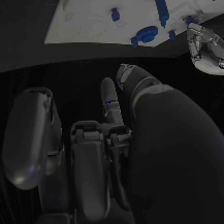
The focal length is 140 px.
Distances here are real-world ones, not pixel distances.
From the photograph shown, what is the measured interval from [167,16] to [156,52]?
422 mm

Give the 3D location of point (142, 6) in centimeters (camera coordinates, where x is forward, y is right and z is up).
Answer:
(20.5, 4.5, 14.4)

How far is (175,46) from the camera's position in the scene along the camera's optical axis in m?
0.536

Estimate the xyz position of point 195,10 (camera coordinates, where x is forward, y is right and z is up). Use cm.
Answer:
(24.8, 18.6, 19.4)

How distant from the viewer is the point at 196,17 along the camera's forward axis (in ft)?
0.933

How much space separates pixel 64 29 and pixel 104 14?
8.5 centimetres

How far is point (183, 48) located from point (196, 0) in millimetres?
446

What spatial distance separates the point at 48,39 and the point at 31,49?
0.052 metres

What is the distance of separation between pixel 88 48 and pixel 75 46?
0.042 m

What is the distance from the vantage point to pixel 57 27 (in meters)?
0.228

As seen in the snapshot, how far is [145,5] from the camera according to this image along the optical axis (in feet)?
0.672

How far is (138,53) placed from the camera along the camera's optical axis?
519 mm

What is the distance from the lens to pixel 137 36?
0.342 m

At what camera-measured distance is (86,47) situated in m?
0.352

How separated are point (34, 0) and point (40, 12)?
0.028 metres

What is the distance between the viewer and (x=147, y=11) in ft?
0.731

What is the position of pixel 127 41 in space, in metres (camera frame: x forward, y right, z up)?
(0.384, 0.041, 0.164)

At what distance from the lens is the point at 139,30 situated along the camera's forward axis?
1.074 feet
